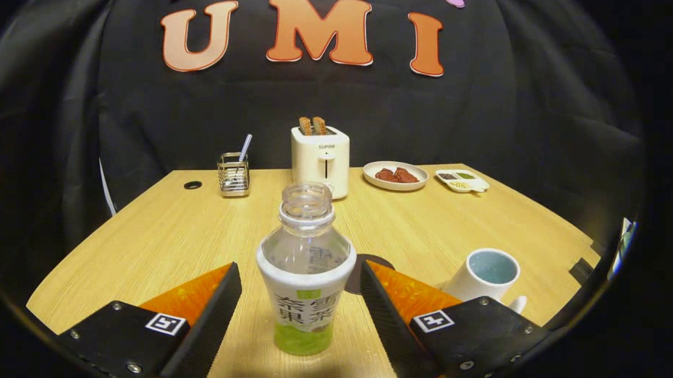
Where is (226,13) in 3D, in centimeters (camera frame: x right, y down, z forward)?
(-33.3, -65.8, 50.0)

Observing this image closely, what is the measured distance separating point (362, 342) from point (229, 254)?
250 millimetres

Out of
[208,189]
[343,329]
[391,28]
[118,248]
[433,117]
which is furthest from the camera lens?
[433,117]

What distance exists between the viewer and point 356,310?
0.261 m

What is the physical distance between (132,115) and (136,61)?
0.764ft

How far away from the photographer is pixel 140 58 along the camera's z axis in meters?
0.480

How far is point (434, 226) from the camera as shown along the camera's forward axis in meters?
0.456

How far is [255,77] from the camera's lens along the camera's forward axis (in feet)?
2.063

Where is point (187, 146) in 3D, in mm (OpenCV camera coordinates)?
(-497, -158, 669)

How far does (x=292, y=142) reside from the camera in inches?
22.33

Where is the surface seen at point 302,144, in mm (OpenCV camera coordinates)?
(-71, -107, 483)

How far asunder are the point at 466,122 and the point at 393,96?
38.0cm

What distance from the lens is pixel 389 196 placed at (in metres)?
0.582

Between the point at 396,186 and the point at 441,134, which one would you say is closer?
the point at 396,186

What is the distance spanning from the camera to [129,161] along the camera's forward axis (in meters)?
0.605

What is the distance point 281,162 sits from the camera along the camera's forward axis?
2.515 feet

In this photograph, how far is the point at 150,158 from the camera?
65.2cm

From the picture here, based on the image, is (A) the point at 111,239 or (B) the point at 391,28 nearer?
(A) the point at 111,239

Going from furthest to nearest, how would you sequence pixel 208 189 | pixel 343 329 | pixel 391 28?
pixel 391 28, pixel 208 189, pixel 343 329

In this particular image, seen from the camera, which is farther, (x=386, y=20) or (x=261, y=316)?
(x=386, y=20)

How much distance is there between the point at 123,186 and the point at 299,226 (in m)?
0.923

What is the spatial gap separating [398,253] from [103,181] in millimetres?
982
